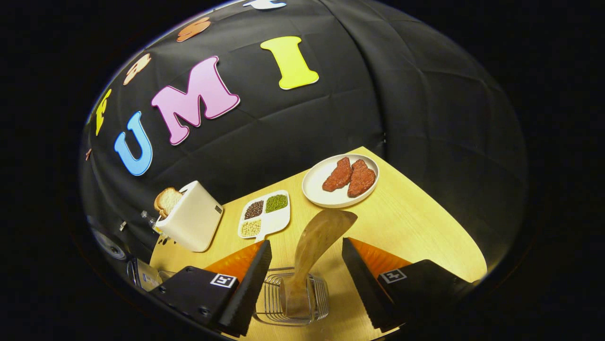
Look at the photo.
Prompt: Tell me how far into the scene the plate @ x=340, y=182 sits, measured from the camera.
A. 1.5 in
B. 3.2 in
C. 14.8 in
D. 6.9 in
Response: C. 14.8 in

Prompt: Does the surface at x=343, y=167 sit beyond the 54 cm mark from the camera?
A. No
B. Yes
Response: A. No

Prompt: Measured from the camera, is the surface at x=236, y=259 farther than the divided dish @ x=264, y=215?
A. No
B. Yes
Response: A. No

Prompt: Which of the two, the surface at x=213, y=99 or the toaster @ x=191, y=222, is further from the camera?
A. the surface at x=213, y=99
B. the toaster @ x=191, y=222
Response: A. the surface at x=213, y=99

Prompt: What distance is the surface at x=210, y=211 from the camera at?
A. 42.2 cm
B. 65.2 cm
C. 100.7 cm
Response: A. 42.2 cm

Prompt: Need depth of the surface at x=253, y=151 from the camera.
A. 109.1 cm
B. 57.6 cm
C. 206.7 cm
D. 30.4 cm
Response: B. 57.6 cm

